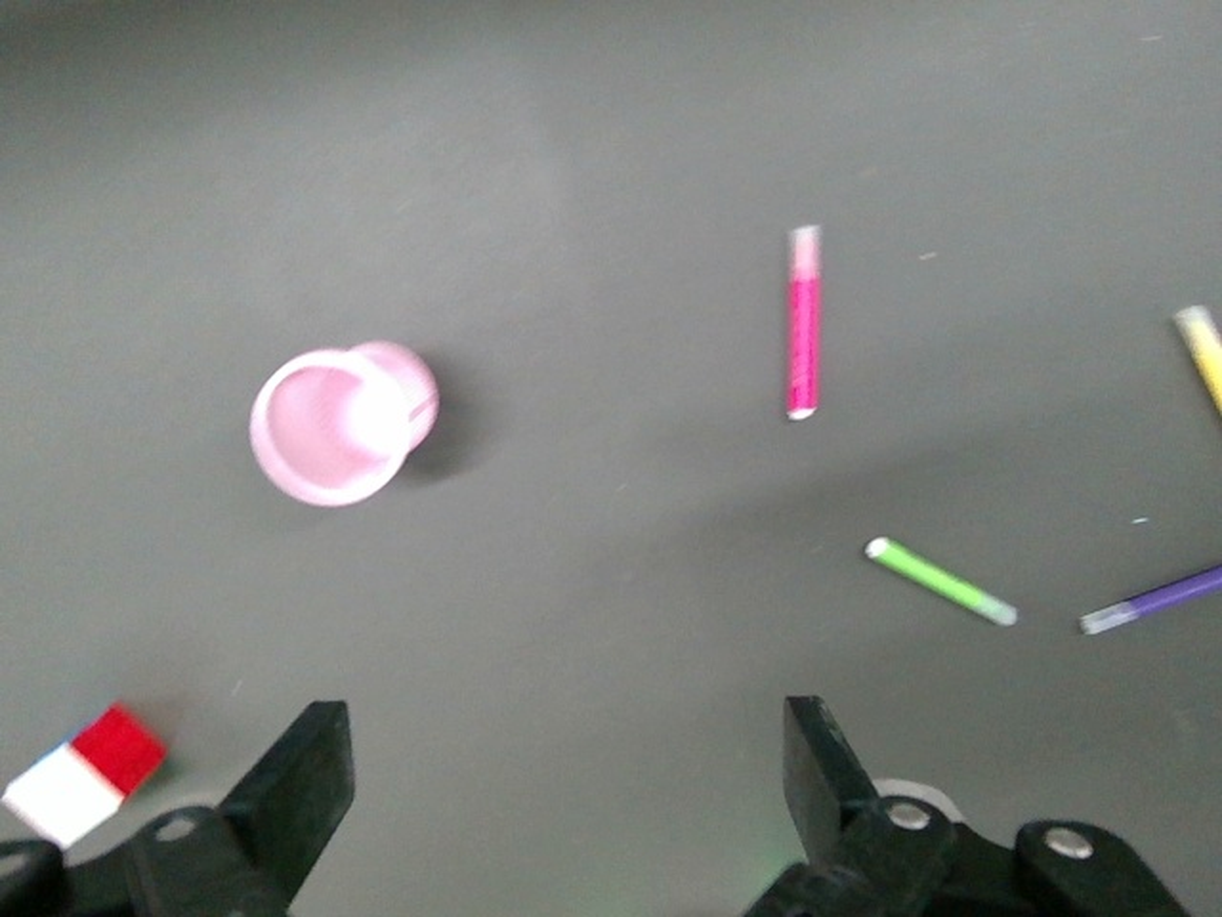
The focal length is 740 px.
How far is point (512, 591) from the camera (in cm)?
57.4
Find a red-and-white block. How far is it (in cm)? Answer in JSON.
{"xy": [86, 774], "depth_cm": 53.7}
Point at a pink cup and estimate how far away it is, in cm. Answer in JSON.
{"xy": [346, 426], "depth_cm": 53.4}
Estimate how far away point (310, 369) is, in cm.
45.5
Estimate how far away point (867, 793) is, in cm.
11.6
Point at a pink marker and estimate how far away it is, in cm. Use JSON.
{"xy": [802, 321], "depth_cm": 52.5}
